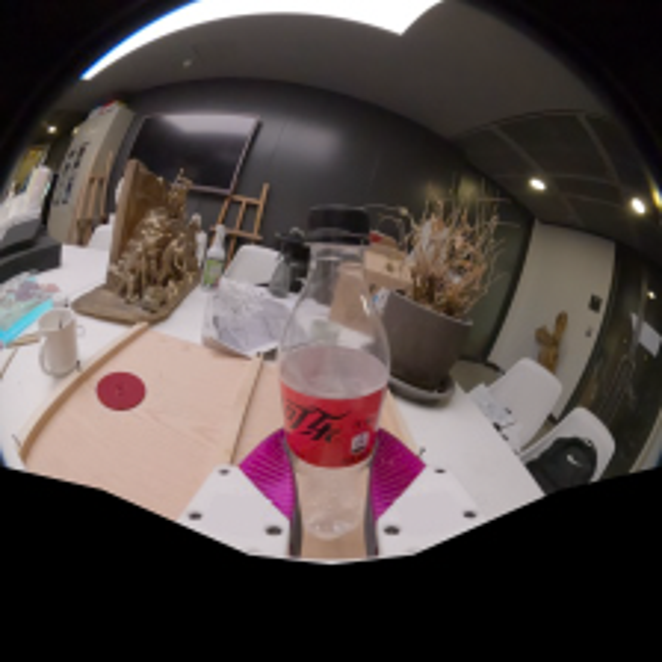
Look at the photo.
**Question:** Which of the pale wooden board at x=149, y=415 or the white table at x=474, y=444 is the shorter distance from the camera?
**Answer:** pale wooden board

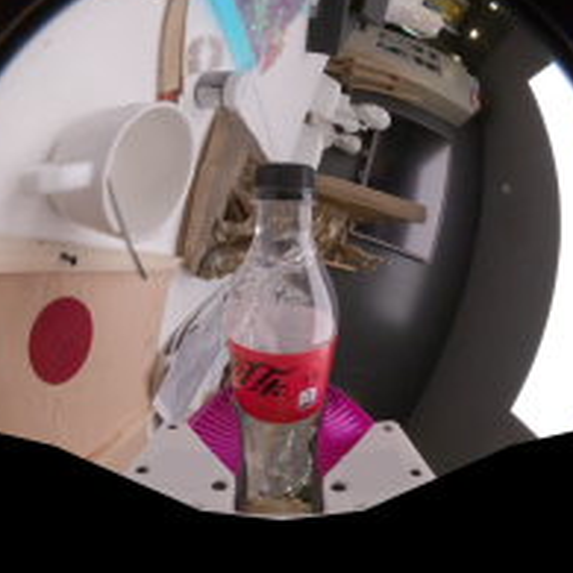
**Question:** Which of the white mug at x=130, y=171 or the surface at x=227, y=148 is the shorter distance from the camera?
**Answer:** white mug at x=130, y=171

